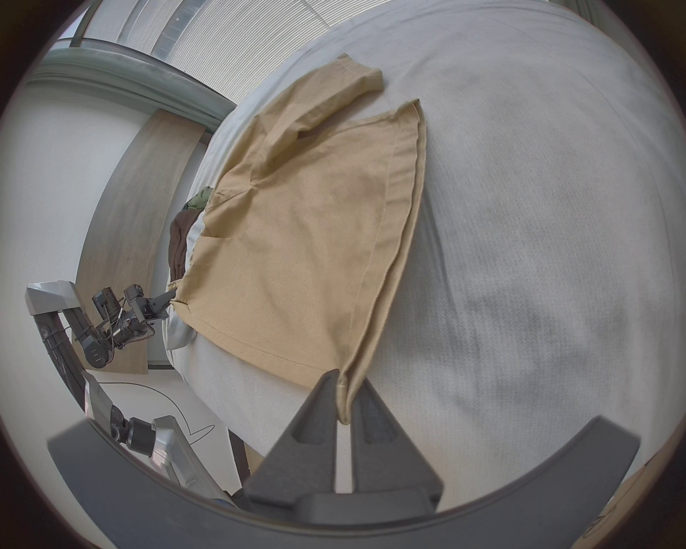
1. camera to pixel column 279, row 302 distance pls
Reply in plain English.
Looking through the camera, pixel column 279, row 302 is about 6.9 inches away.
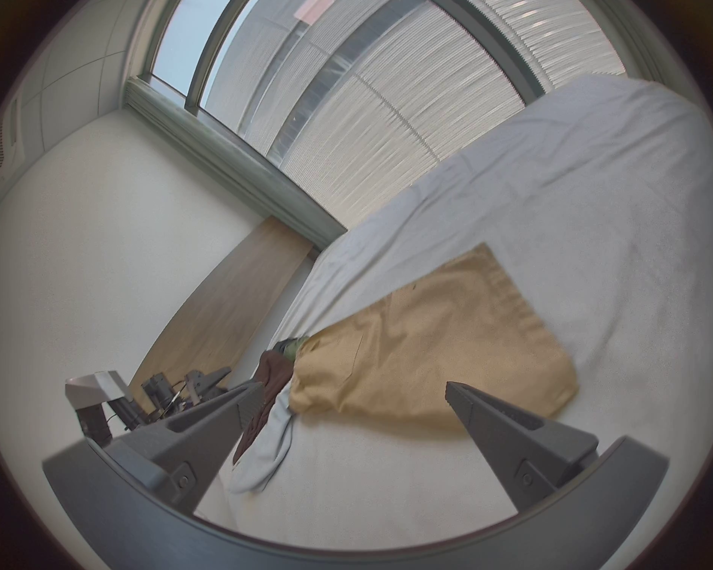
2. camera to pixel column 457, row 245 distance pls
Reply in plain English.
Looking through the camera, pixel column 457, row 245 is about 13.8 inches away.
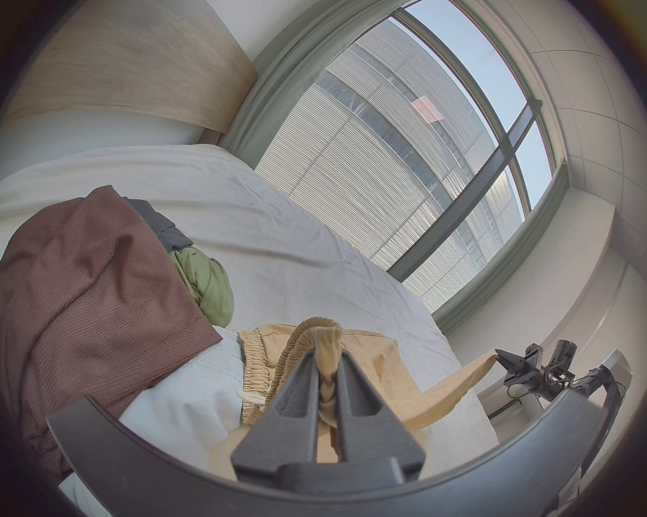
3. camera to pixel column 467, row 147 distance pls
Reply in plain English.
Looking through the camera, pixel column 467, row 147 is about 39.4 inches away.
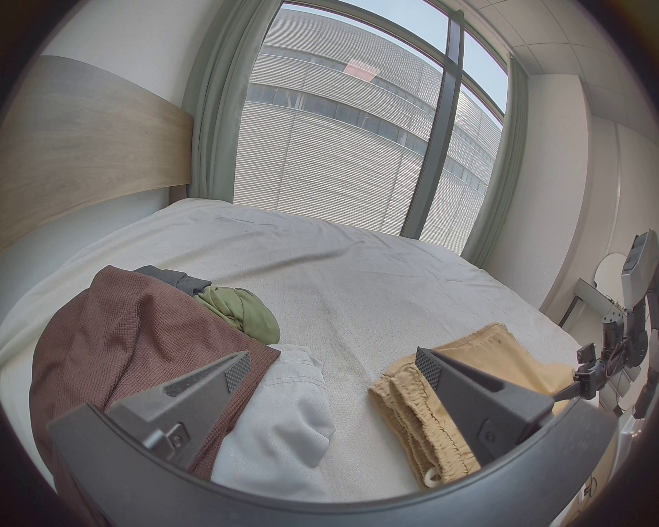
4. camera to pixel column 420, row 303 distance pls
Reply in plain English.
Looking through the camera, pixel column 420, row 303 is about 16.0 inches away.
